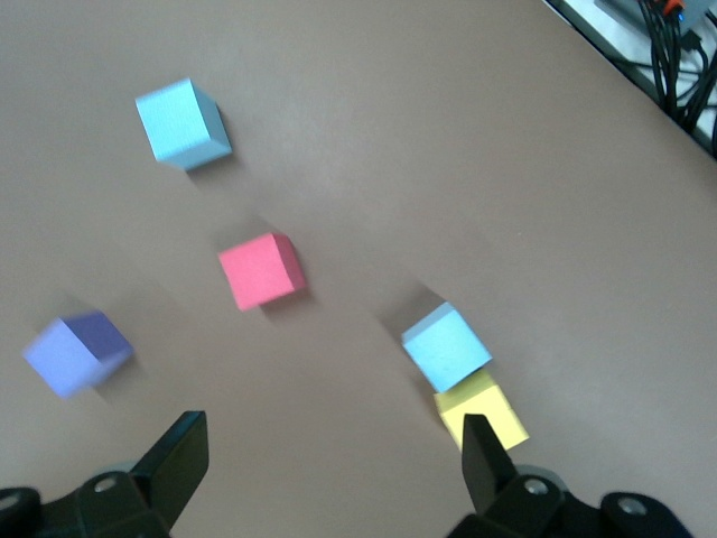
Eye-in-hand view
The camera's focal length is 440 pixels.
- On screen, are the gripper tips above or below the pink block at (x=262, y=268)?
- In the image, the gripper tips are below the pink block at (x=262, y=268).
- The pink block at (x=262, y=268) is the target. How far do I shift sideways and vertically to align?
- The sideways and vertical offset from the gripper's axis to the pink block at (x=262, y=268) is 87 millimetres left and 45 millimetres up.
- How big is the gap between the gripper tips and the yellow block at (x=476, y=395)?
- The yellow block at (x=476, y=395) is located 282 millimetres from the end effector's fingertips.
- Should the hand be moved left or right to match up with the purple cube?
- Relative to my fingers, the purple cube is on my left.
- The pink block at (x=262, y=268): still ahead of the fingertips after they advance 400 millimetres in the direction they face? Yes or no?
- no
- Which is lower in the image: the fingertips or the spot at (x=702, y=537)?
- The spot at (x=702, y=537) is lower in the image.
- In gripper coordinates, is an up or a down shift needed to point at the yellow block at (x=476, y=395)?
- To aim directly at the yellow block at (x=476, y=395), the end effector must shift, in its own frame, down.
